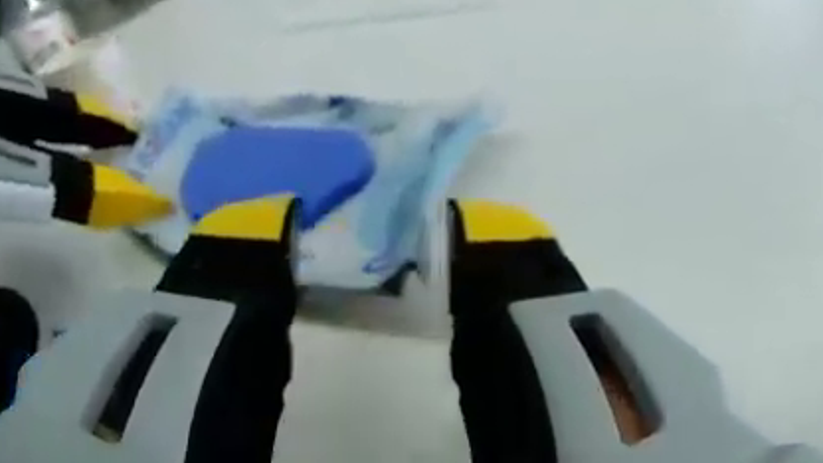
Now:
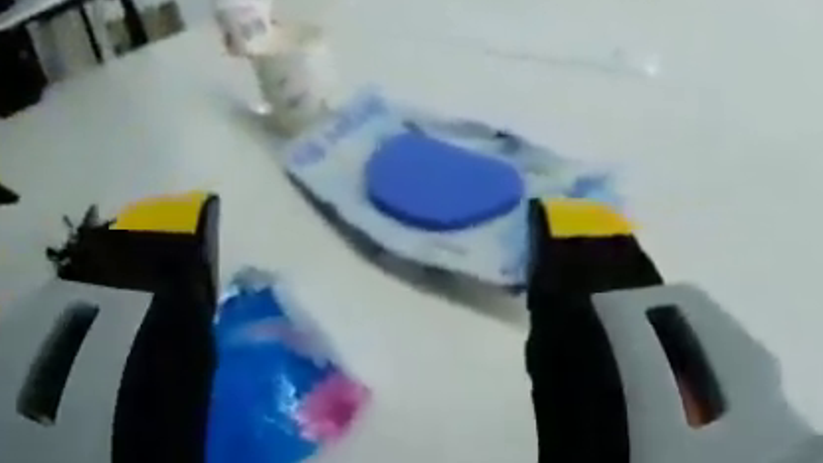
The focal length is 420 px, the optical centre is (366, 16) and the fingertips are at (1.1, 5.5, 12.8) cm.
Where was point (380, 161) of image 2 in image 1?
[197, 170]
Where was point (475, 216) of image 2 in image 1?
[320, 206]
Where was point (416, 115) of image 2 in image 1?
[234, 107]
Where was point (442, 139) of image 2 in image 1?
[266, 125]
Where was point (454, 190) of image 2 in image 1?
[288, 180]
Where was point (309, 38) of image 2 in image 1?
[102, 47]
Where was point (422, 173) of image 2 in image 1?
[247, 170]
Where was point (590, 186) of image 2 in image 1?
[453, 130]
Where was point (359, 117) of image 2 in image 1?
[170, 126]
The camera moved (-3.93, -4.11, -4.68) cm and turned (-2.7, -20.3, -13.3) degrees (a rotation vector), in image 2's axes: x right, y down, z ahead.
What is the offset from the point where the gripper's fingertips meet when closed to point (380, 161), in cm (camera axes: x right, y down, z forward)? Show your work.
Match in image 1: (197, 170)
Lens distortion: too large to triangulate
Depth ≈ 27.3 cm
Right of the camera ≈ 1.0 cm
Down from the camera ≈ 9.8 cm
Offset = (right, down, depth) - fingertips = (1.0, 9.8, 27.3) - (1.1, 5.5, 12.8) = (-0.1, 4.3, 14.5) cm
Between the fingers? no
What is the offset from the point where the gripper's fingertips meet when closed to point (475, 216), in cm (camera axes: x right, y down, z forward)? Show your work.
Match in image 1: (320, 206)
Lens distortion: too large to triangulate
Depth ≈ 20.6 cm
Right of the camera ≈ 6.0 cm
Down from the camera ≈ 11.0 cm
Offset = (right, down, depth) - fingertips = (6.0, 11.0, 20.6) - (1.1, 5.5, 12.8) = (4.9, 5.5, 7.8) cm
Between the fingers? no
